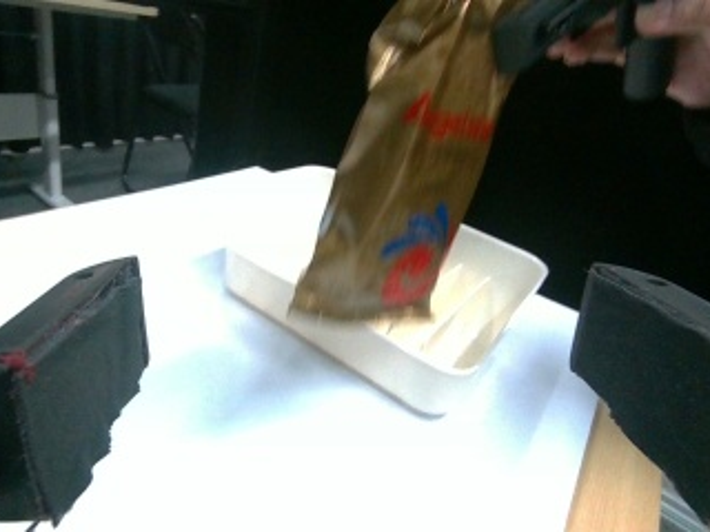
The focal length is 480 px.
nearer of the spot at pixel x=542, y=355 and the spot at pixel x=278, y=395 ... The spot at pixel x=278, y=395
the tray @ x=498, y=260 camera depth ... 16.0 in
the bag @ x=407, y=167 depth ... 8.4 in
